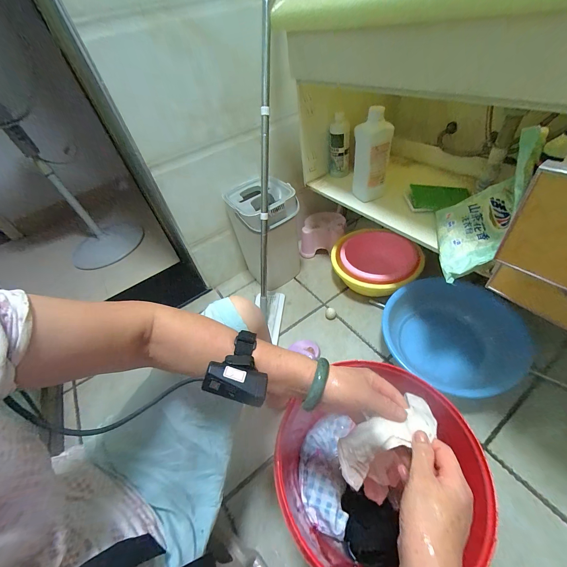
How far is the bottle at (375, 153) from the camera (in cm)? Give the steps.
Edge pixels: (374, 105), (371, 201)
Actual size ≈ 27.4 cm
Size in the image = sqrt((374 - 371)^2 + (201 - 105)^2) = 96 px
Focal length ≈ 260 px
Distance from the camera = focal length * actual size / size in the image = 260 * 27.4 / 96 = 74.2 cm
